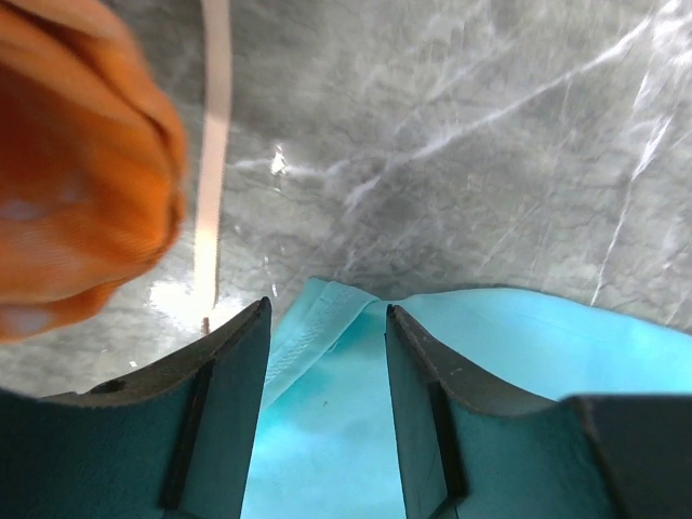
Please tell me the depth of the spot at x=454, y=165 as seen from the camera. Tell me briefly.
I'd say 19.9 cm.
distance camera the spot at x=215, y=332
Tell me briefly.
Close to 11.0 cm.
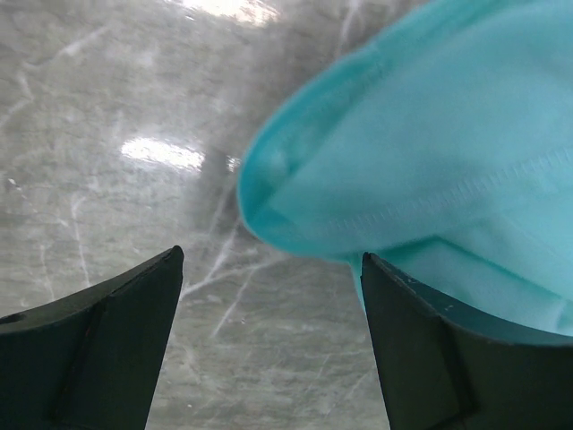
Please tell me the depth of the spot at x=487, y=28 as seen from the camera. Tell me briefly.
I'd say 13.7 cm.
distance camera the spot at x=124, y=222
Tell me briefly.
Close to 18.5 cm.
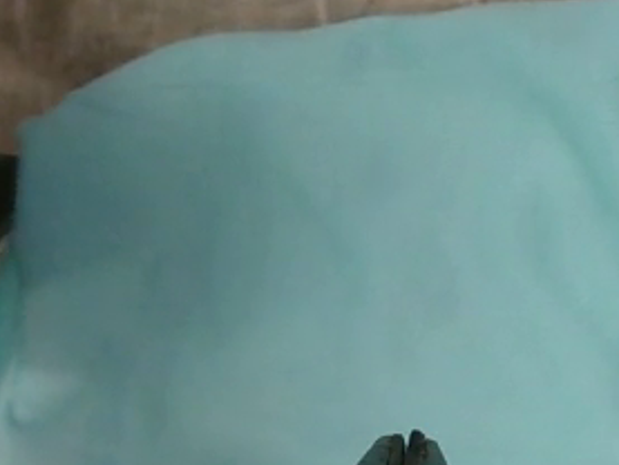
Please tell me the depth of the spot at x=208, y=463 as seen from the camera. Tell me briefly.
I'd say 29.6 cm.
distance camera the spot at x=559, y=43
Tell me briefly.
Close to 18.4 cm.
